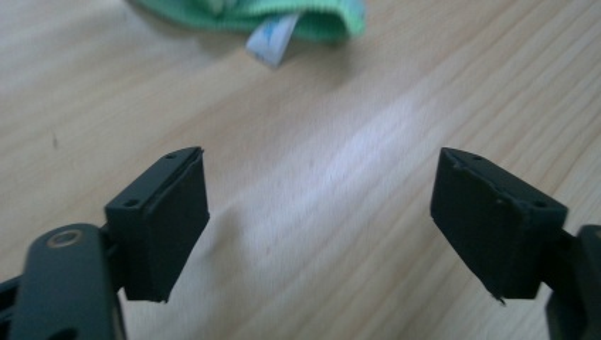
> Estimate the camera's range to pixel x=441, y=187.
About 9.8 cm
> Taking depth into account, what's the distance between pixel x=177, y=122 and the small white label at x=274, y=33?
About 6.5 cm
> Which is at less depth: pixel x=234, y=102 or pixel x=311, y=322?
Pixel x=311, y=322
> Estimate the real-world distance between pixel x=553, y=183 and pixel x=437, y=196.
About 7.1 cm
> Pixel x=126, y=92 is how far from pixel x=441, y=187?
About 14.3 cm
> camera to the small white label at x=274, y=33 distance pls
About 15.4 cm
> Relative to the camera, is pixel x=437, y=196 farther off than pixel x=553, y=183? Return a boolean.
False
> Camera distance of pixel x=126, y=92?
About 14.6 cm
